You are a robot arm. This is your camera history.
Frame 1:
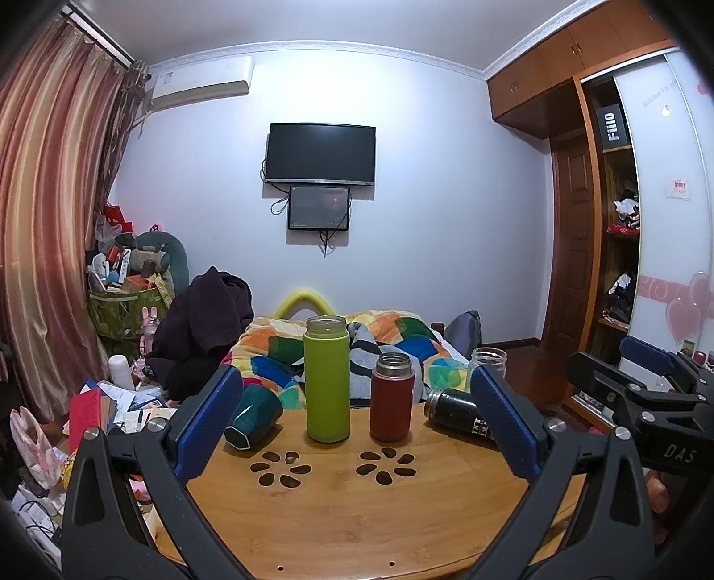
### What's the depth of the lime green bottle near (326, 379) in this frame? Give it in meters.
Approximately 0.34 m

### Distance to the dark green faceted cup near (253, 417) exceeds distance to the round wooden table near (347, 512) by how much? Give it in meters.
Approximately 0.10 m

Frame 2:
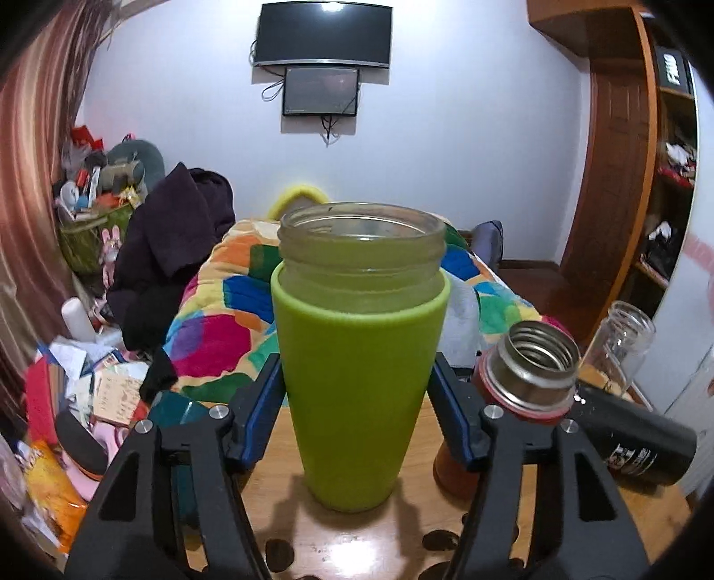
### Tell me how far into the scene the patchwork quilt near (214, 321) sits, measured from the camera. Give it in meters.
Approximately 0.44 m

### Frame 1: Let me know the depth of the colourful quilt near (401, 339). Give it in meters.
Approximately 1.03 m

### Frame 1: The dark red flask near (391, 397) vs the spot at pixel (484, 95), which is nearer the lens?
The dark red flask near (391, 397)

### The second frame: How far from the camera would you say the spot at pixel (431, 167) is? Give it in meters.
Approximately 1.55 m

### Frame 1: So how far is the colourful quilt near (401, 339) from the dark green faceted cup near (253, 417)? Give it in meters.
Approximately 0.77 m

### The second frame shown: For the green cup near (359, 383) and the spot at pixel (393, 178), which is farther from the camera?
The spot at pixel (393, 178)

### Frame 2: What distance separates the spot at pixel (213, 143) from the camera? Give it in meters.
Approximately 1.27 m

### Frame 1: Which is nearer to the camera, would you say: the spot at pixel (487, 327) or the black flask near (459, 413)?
The black flask near (459, 413)

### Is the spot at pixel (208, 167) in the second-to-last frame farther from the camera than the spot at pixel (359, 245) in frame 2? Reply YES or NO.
YES

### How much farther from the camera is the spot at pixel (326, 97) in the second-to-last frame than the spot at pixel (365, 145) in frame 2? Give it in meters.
0.23 m

